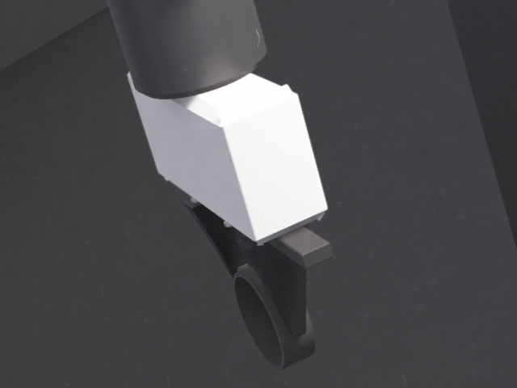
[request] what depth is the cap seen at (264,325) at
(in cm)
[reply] 52 centimetres
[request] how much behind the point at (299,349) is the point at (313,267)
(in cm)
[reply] 151 centimetres
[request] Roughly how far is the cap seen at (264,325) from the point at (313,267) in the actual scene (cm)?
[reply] 149 centimetres
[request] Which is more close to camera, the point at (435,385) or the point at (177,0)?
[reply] the point at (177,0)
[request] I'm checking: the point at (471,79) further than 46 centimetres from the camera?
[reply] yes
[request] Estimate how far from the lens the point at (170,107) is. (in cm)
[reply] 46 centimetres
